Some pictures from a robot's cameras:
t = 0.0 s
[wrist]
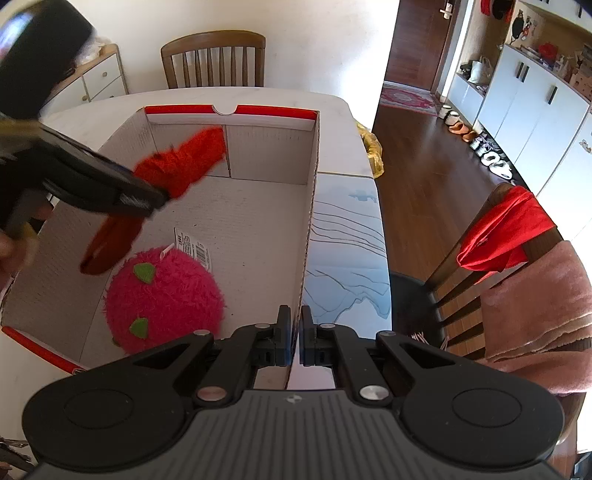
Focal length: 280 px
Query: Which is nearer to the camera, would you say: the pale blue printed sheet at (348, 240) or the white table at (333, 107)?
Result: pale blue printed sheet
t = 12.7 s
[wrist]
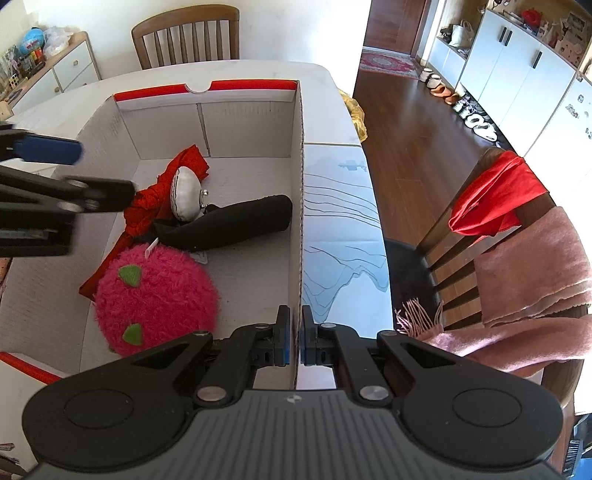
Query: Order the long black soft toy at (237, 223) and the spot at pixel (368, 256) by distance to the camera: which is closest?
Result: long black soft toy at (237, 223)
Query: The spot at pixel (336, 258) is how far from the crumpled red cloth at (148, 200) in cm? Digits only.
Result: 18.3
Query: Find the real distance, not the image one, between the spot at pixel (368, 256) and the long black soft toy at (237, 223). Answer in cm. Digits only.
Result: 12.7
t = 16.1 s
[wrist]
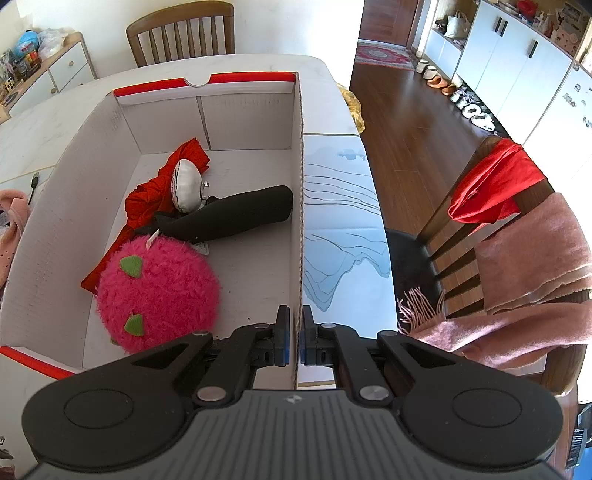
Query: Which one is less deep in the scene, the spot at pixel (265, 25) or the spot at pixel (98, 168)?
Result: spot at pixel (98, 168)
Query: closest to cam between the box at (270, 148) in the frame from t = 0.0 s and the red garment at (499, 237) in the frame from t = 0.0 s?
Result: box
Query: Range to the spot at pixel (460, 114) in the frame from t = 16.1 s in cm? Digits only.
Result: 167.6
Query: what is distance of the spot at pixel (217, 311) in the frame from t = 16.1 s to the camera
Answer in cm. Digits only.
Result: 22.3
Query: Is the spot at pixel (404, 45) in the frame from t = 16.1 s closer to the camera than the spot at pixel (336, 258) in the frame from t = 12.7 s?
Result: no
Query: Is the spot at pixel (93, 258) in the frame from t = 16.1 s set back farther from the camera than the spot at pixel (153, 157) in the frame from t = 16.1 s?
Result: no
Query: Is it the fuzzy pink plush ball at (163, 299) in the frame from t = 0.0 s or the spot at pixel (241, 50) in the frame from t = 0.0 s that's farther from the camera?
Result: spot at pixel (241, 50) in the frame from t = 0.0 s
